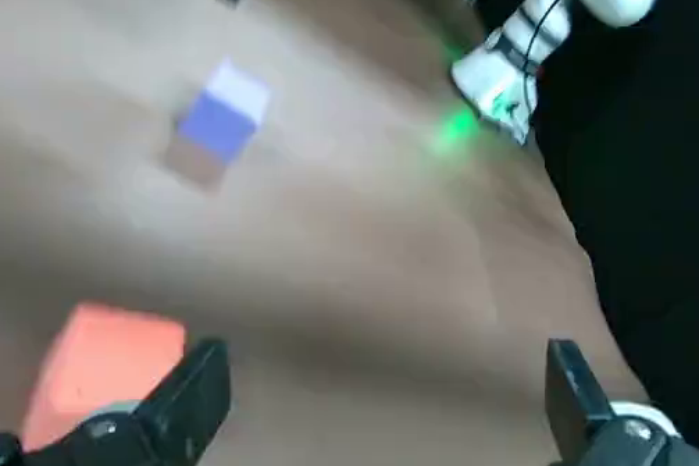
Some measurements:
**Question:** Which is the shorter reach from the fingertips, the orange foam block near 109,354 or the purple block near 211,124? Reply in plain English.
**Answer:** Among the orange foam block near 109,354 and the purple block near 211,124, the end effector's fingertips are closer to the orange foam block.

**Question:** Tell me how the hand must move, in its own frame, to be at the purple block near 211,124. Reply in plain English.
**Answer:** In gripper coordinates, the offset from the fingertips to the purple block near 211,124 is 0.197 m left, 0.051 m up and 0.365 m forward.

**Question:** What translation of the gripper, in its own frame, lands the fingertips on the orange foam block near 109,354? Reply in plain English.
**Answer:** The fingertips will meet the orange foam block near 109,354 after a gripper-frame move of 0.169 m left, 0.069 m down and 0.135 m forward.

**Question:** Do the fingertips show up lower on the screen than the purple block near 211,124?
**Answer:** Yes.

